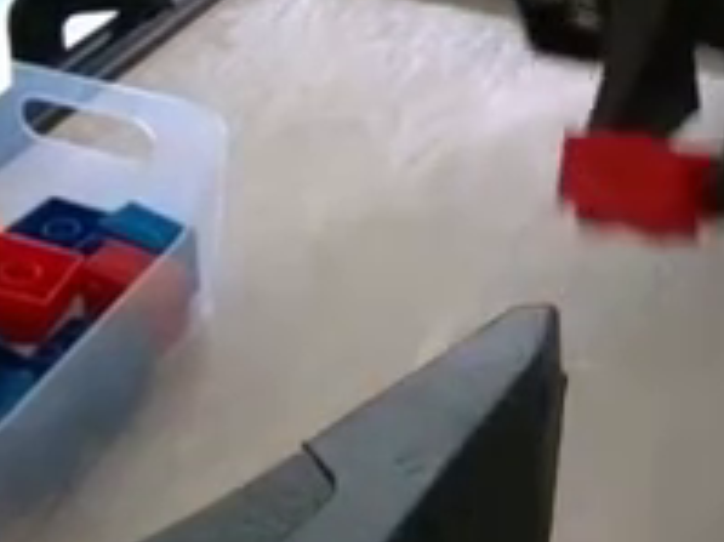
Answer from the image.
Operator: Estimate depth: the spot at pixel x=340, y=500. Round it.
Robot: 7 centimetres
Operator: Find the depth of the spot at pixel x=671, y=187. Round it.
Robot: 28 centimetres
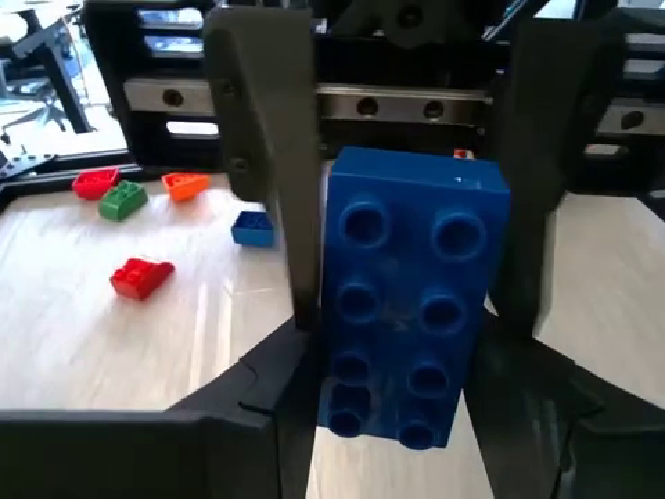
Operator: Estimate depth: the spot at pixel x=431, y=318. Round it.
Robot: 9 centimetres
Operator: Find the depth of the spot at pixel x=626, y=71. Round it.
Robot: 13 centimetres
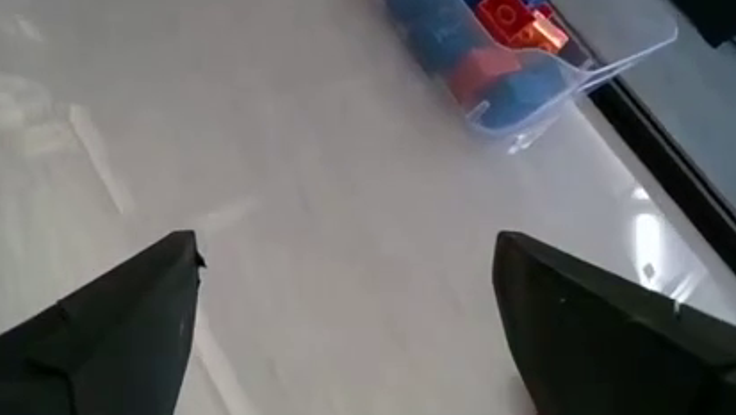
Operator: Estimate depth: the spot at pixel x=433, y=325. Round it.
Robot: 31 centimetres
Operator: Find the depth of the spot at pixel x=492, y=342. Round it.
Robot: 32 centimetres
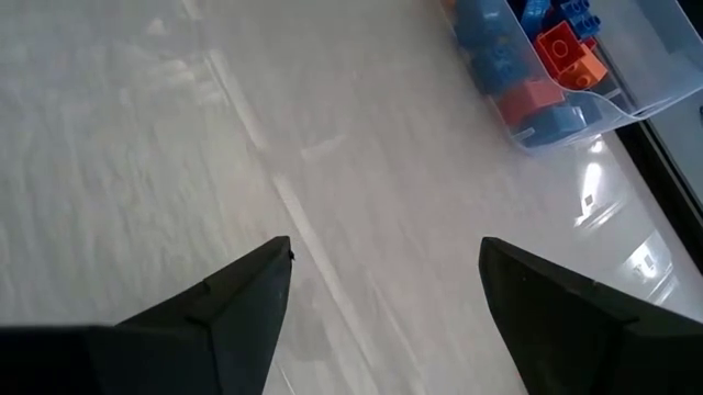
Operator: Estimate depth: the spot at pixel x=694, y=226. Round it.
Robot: 32 centimetres
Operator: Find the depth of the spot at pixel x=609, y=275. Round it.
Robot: 29 centimetres
